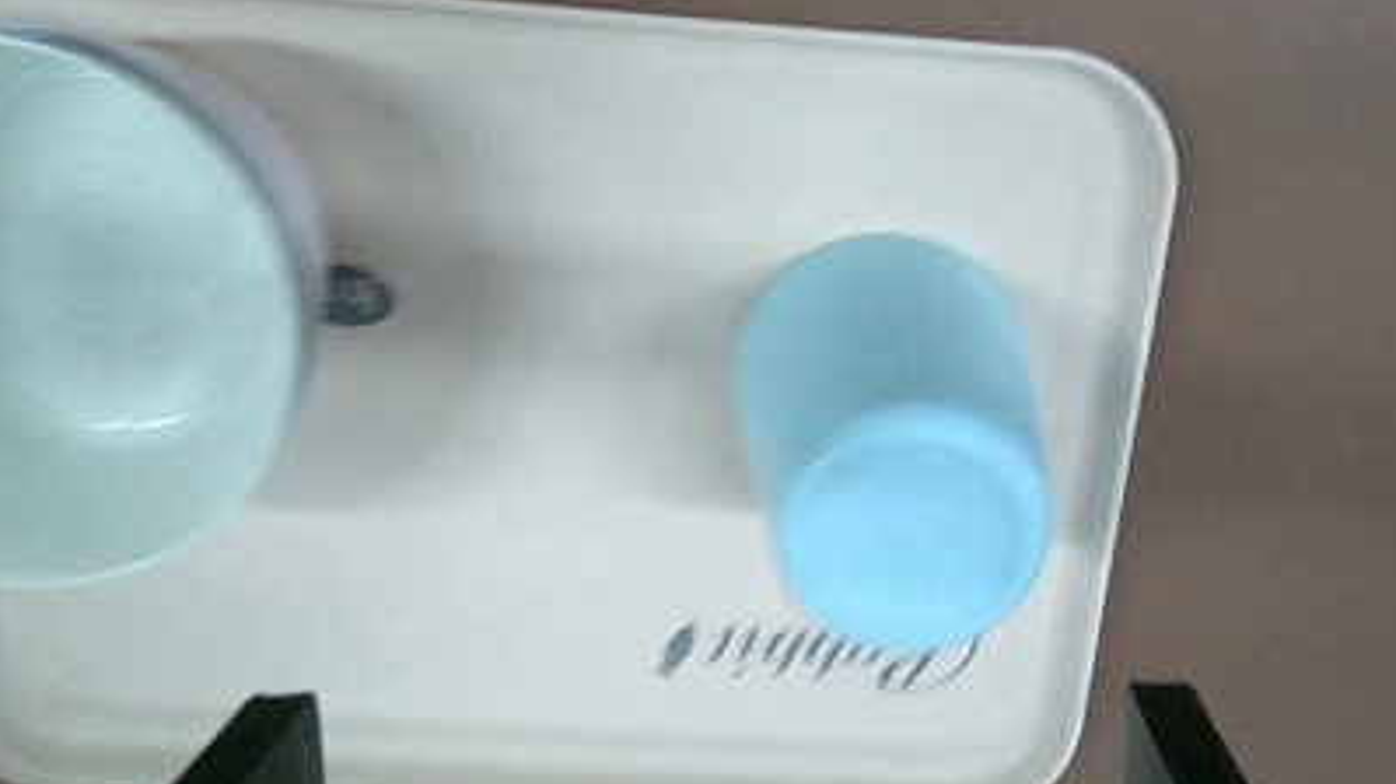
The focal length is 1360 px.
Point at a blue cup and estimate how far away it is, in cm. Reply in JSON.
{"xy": [893, 425], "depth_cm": 25.8}
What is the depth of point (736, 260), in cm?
33.5
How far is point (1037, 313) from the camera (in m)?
0.343
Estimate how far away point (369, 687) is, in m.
0.363
